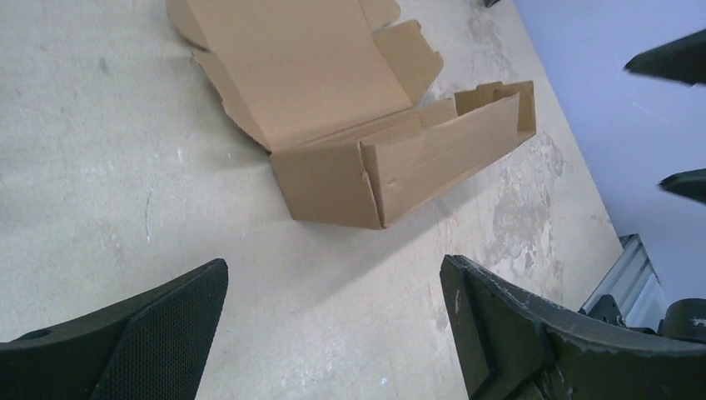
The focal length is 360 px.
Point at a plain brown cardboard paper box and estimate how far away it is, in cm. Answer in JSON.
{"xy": [322, 78], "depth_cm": 32.2}
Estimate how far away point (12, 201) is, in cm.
18.2
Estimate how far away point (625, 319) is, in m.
0.513
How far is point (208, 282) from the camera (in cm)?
12.5
